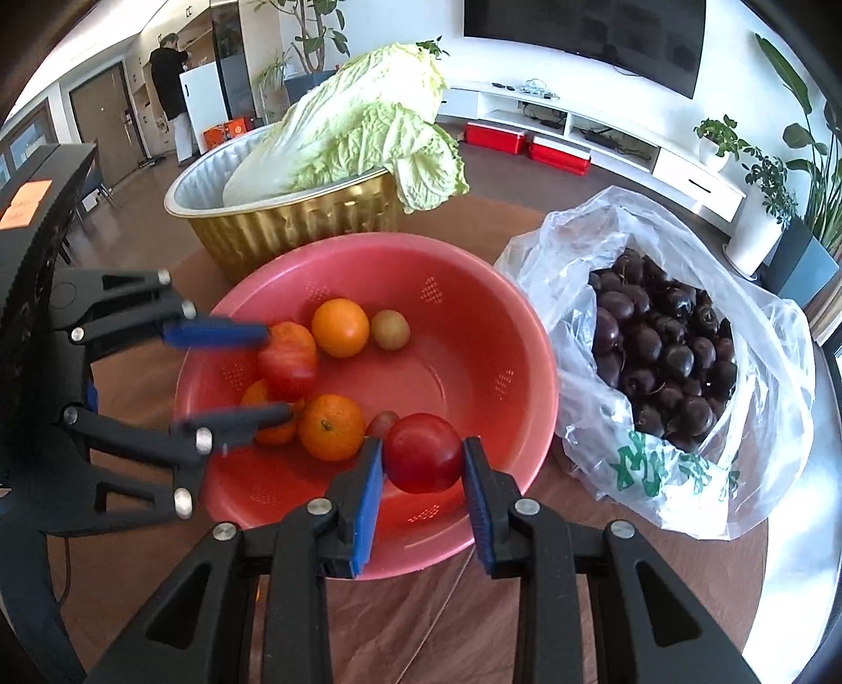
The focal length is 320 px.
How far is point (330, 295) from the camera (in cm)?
20.7
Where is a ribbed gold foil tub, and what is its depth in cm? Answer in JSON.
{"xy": [295, 231], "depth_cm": 19.9}
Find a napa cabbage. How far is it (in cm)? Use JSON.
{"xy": [358, 126], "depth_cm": 15.3}
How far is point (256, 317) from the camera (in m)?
0.181
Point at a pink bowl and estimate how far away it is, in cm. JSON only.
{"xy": [473, 337], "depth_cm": 18.7}
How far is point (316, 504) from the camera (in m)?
0.077
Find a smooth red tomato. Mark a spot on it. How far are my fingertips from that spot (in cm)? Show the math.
Where the fingertips would meet: pixel (424, 453), depth ≈ 12.9 cm
Smooth red tomato: pixel (422, 459), depth ≈ 10.7 cm
Forward = object depth - fingertip depth = 10.7 - 12.9 = -2.2 cm
Right of the fingertips ≈ -0.1 cm
Down from the fingertips ≈ -0.4 cm
Distance = √(forward² + right² + down²) = √((-2.2)² + (-0.1)² + (-0.4)²) = 2.2 cm
